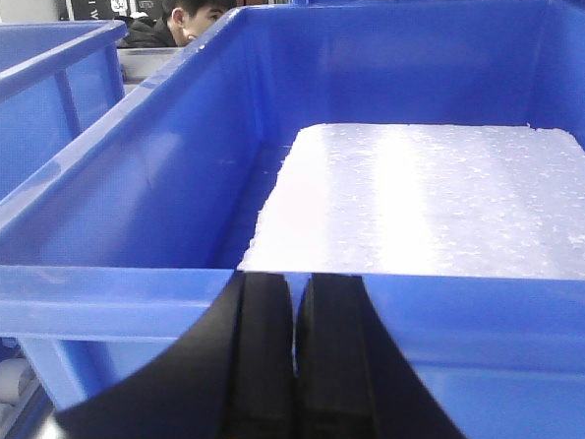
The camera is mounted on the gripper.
1. please estimate depth for the white foam slab at (420,202)
Answer in cm. No need to be exact. Format: JSON
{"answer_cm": 35}
2. Depth to the spot at pixel (253,95), please. Answer in cm. No need to be exact. Format: JSON
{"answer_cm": 56}
3. What is the depth separation between the spot at pixel (361,253) and the spot at pixel (336,38), the farther of the two in cm? No need to be exact. Format: JSON
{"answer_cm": 25}
